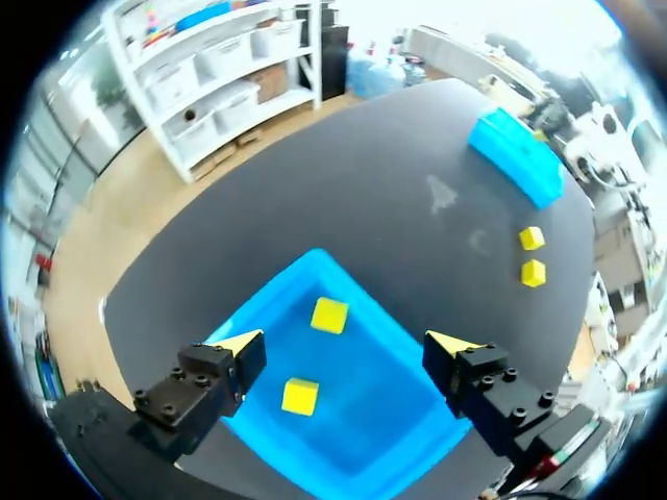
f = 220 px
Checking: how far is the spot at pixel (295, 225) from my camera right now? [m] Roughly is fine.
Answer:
I'd estimate 0.27 meters.
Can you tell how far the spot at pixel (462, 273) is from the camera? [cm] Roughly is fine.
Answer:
It's roughly 26 centimeters from the lens.
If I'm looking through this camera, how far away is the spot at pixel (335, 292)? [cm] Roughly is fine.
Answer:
The depth is 23 centimeters.
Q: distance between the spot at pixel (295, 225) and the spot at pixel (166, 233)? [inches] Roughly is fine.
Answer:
About 9 inches, straight-line.
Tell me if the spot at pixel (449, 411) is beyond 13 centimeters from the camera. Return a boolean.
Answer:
True
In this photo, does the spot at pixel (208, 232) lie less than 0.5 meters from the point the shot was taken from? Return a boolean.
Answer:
True
